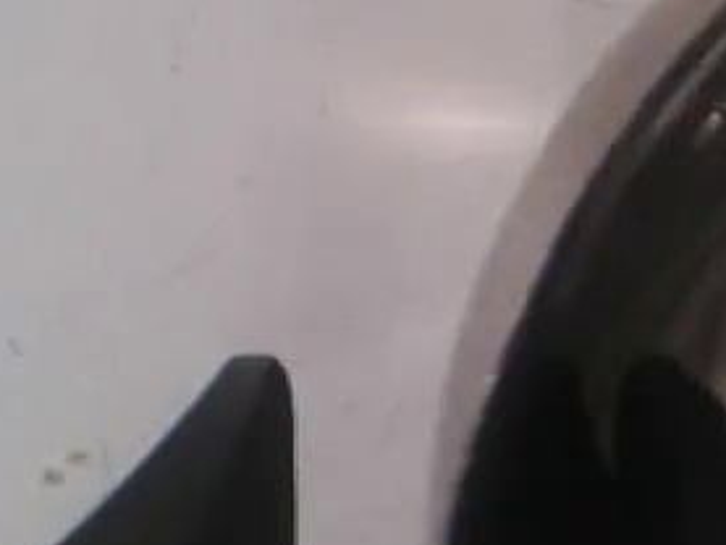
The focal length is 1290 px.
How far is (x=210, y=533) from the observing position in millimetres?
90

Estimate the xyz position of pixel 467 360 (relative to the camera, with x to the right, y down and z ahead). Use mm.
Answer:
(13, 11, 162)

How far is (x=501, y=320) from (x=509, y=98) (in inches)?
1.09

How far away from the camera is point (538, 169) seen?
0.518 feet

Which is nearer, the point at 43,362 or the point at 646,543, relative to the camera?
the point at 646,543

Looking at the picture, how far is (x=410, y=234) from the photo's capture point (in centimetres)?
15.8

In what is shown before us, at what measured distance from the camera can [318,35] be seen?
152mm

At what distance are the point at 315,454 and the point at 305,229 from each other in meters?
0.028

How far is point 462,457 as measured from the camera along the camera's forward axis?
16.4 centimetres

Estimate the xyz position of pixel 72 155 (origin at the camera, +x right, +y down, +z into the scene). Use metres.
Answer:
(-0.034, -0.014, 0.152)

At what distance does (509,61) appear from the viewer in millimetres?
156

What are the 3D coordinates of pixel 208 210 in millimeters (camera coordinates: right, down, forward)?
(-18, -7, 155)

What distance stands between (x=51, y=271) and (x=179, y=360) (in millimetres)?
18

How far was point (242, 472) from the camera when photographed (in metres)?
0.097

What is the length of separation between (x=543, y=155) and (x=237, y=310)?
0.042 meters

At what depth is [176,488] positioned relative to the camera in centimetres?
9.4

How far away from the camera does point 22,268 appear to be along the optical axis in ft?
0.505
